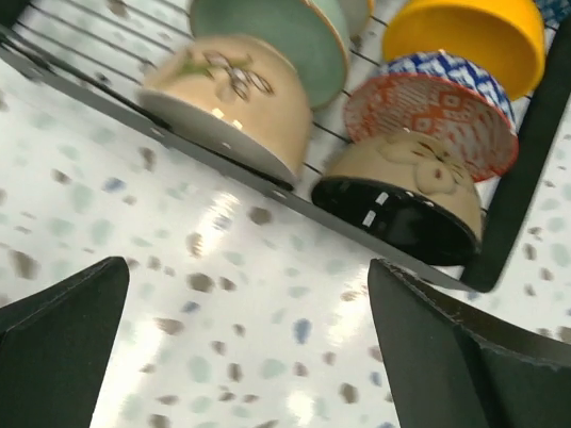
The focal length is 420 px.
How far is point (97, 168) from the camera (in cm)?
33.6
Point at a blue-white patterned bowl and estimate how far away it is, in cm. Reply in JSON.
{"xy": [385, 105], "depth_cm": 32.7}
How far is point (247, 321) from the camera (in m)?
0.326
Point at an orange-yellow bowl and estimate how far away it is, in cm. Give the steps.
Position in the image: (470, 4)
Opposite edges: (404, 6), (544, 50)
Apparent span = √((544 − 404)² + (50 − 6)²) = 147 px
Real span ≈ 9.2 cm
Distance = focal length × real span ÷ apparent span = 420 × 9.2 ÷ 147 = 26.3 cm
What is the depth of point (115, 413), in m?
0.310
